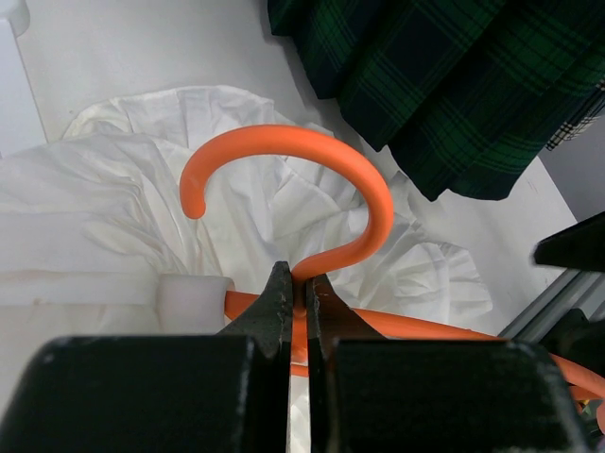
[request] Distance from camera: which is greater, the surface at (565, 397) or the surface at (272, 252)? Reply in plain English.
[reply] The surface at (272, 252) is farther.
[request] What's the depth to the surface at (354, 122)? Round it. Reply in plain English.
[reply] 15 inches.
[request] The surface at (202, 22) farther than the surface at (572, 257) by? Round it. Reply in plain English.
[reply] The surface at (202, 22) sits 8 inches further back.
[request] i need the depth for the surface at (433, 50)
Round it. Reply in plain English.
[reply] The camera is 11 inches from the surface at (433, 50).
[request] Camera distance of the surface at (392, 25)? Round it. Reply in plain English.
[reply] The surface at (392, 25) sits about 12 inches away.
